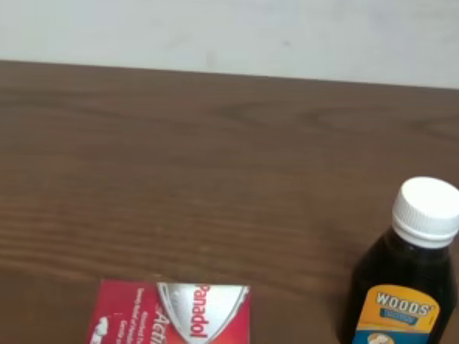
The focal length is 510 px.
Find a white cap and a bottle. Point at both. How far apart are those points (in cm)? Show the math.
White cap: at (430, 205), depth ~ 22.9 cm
Bottle: at (402, 287), depth ~ 24.7 cm
Gap across the image ~ 4.2 cm
Depth gap = 24.7 - 22.9 = 1.8 cm
Total distance = sqrt(gap across the image**2 + depth gap**2) = sqrt(4.2**2 + 1.8**2) = 4.6 cm
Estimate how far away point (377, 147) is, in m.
0.49
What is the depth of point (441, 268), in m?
0.24
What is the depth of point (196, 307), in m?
0.27
